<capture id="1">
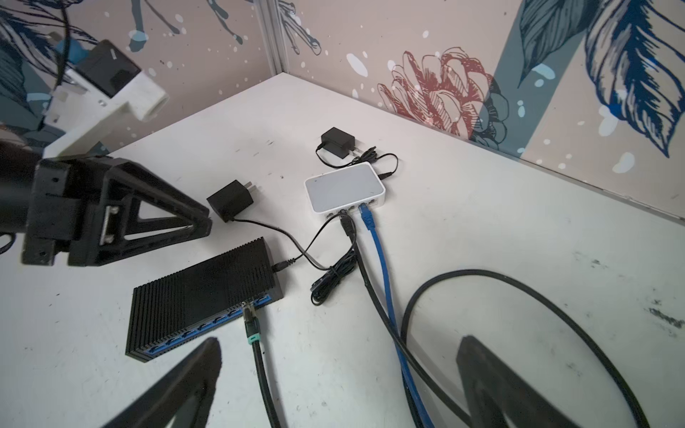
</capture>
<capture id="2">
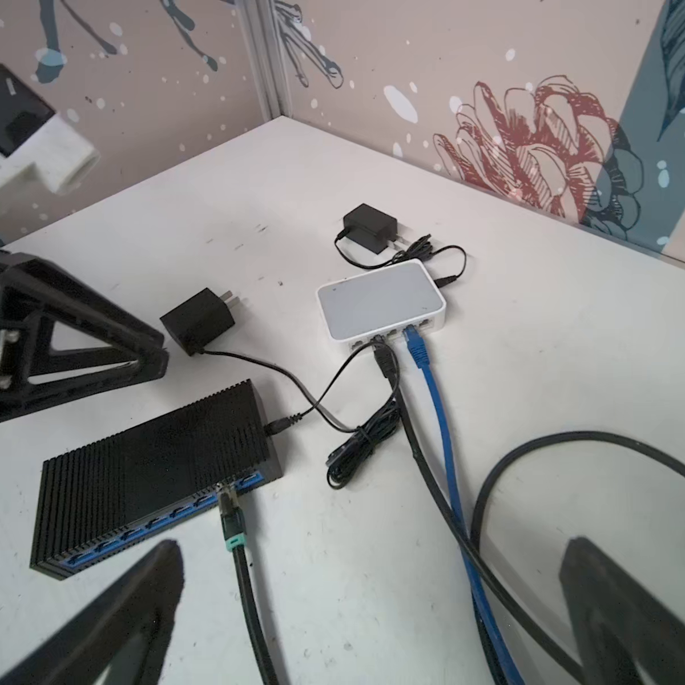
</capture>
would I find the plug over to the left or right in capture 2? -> left
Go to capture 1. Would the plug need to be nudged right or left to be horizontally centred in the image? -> right
